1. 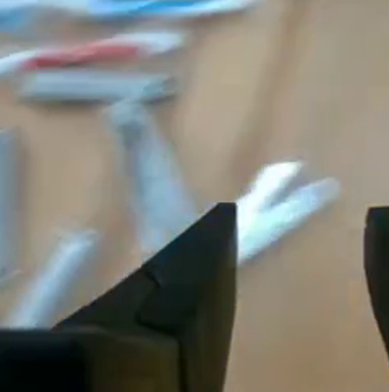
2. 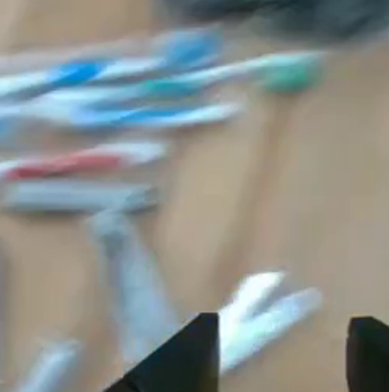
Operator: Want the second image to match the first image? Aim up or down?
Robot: down
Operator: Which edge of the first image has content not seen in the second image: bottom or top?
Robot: bottom
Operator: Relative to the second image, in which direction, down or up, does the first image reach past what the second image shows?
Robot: down
